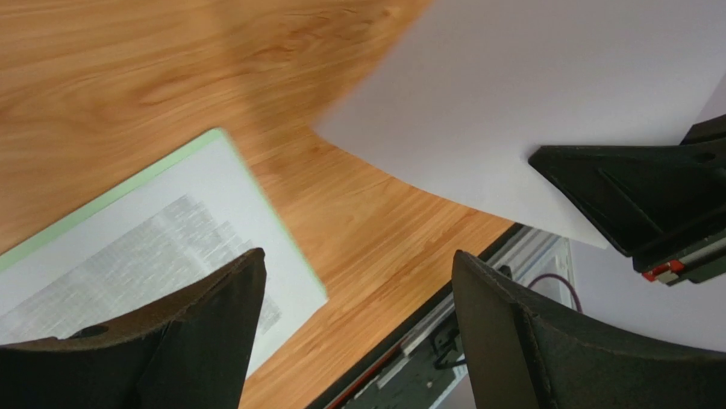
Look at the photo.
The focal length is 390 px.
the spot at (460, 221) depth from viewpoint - 58 centimetres
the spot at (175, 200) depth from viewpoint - 33 centimetres
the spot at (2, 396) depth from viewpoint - 4 centimetres
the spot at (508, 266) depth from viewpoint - 66 centimetres
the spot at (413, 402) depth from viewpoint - 55 centimetres
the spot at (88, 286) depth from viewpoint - 30 centimetres
